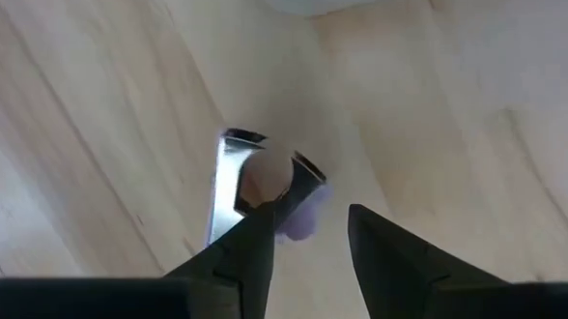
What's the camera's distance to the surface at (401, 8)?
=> 0.101 m
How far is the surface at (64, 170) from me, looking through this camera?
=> 0.118 m
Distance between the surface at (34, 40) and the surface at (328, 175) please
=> 0.112 m
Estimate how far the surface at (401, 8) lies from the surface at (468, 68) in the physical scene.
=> 0.030 m
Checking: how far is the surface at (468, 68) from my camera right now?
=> 0.104 m
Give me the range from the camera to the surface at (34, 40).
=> 0.107 m
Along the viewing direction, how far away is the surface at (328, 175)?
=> 0.114 m
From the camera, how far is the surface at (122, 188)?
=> 0.118 m
